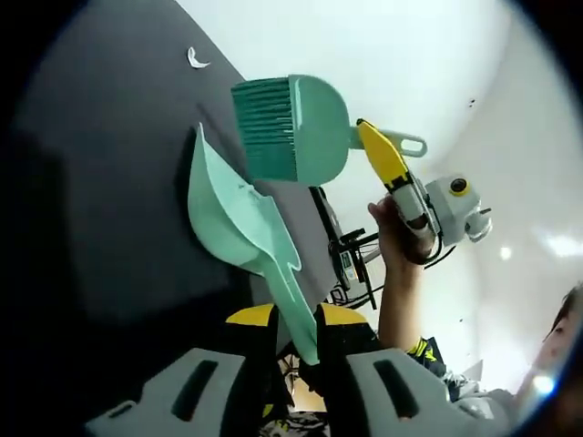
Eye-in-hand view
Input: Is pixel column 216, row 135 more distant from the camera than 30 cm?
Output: nope
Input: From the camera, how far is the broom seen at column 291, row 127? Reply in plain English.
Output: The range from the camera to the broom seen at column 291, row 127 is 16.4 cm.
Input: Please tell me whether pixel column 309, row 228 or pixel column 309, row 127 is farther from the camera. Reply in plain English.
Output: Between pixel column 309, row 127 and pixel column 309, row 228, the one that lies farther from the camera is pixel column 309, row 228.
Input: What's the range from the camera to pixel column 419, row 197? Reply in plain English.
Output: Pixel column 419, row 197 lies at roughly 14.9 cm from the camera.
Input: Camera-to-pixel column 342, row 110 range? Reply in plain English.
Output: The distance from the camera to pixel column 342, row 110 is 14.3 cm.
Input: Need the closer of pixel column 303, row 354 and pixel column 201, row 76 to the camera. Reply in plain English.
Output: Weighing pixel column 303, row 354 against pixel column 201, row 76 for camera distance, the nearer is pixel column 303, row 354.
